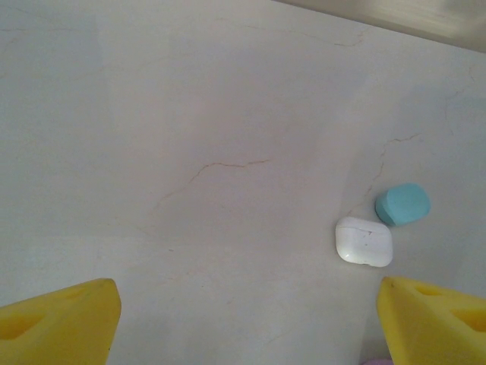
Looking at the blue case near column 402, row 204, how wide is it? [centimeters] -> Maybe 3.9 centimeters.
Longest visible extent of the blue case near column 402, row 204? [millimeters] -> It measures roughly 63 millimeters.
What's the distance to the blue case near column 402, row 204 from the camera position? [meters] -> Its depth is about 0.313 meters.
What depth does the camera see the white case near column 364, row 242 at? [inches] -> It's roughly 11.2 inches from the lens.
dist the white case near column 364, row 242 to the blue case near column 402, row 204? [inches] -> Straight line: 2.7 inches.
